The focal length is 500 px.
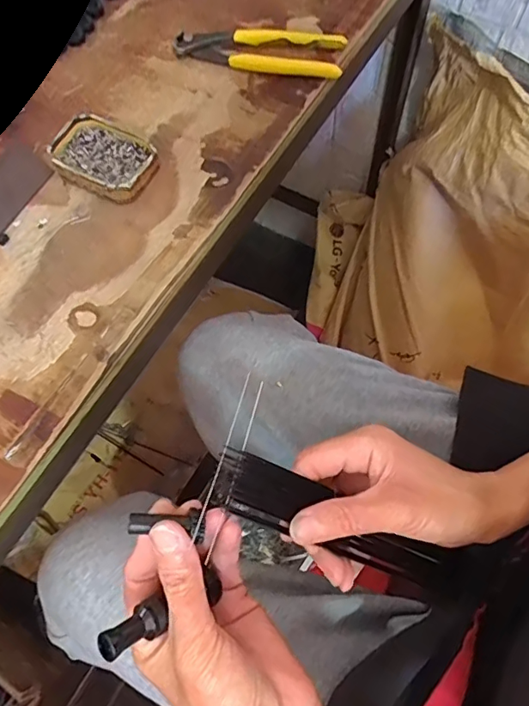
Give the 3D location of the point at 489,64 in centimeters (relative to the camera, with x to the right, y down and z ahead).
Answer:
(25.9, -33.1, 57.1)

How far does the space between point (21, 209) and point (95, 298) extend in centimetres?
11.4

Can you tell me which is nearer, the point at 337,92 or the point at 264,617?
the point at 264,617

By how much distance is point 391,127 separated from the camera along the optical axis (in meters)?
0.813

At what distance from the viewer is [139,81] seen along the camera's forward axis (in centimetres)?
48.2

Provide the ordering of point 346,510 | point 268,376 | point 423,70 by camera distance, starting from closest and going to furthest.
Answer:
point 346,510 < point 268,376 < point 423,70

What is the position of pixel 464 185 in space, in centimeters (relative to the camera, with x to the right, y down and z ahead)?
(27.1, -22.7, 67.3)

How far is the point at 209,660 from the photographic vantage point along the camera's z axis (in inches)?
9.02

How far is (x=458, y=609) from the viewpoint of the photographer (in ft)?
1.203

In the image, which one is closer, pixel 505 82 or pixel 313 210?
pixel 505 82

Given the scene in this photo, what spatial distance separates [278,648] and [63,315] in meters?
0.278

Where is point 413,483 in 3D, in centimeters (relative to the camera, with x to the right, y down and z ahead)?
(8.5, 7.5, 28.3)

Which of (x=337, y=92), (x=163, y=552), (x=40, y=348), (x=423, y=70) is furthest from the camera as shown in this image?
(x=423, y=70)

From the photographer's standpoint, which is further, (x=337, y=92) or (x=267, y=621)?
(x=337, y=92)

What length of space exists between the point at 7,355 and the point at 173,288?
0.445ft

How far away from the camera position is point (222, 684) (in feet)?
0.744

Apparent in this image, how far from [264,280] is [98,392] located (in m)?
0.845

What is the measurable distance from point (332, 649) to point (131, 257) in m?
0.353

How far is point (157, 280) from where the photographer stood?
396mm

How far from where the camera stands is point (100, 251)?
1.352ft

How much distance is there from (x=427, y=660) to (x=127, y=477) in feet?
2.633

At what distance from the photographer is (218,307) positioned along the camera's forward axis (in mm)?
1216

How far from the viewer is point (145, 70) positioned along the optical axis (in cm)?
48.7
